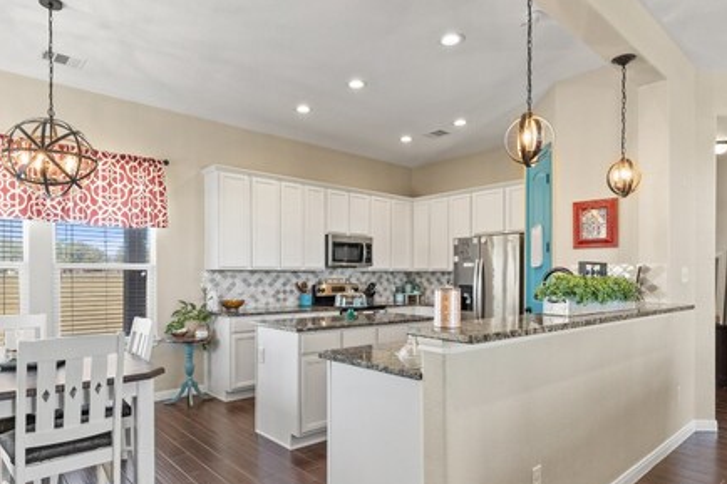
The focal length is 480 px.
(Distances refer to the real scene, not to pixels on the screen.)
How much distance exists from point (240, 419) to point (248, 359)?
863 millimetres

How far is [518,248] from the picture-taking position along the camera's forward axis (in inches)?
215

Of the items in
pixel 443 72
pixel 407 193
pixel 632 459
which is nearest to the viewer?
pixel 632 459

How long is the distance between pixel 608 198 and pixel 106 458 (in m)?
4.05

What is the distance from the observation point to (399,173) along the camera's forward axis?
25.4 feet

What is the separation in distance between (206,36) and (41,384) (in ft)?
8.75

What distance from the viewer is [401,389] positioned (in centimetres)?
193

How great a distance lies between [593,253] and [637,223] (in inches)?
15.7

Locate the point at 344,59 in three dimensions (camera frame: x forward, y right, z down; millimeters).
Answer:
(4080, -161, -1486)

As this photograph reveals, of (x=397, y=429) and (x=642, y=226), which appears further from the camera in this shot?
(x=642, y=226)

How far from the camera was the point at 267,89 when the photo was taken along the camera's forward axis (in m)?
4.71

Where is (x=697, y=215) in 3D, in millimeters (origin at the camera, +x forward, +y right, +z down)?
(4094, 2801, -211)

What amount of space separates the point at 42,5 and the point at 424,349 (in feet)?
11.0

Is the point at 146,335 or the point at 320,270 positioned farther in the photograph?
the point at 320,270

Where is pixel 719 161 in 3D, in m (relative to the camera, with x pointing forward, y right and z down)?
(5.79, 4.19, -0.92)

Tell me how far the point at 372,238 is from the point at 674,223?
371 centimetres

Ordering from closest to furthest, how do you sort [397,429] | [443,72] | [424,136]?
1. [397,429]
2. [443,72]
3. [424,136]

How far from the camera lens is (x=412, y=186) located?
311 inches

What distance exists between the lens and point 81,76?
4.40 m

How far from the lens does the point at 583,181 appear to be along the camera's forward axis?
424 centimetres

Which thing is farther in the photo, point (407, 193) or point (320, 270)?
point (407, 193)

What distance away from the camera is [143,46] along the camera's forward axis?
12.6ft

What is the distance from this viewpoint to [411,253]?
23.8 ft
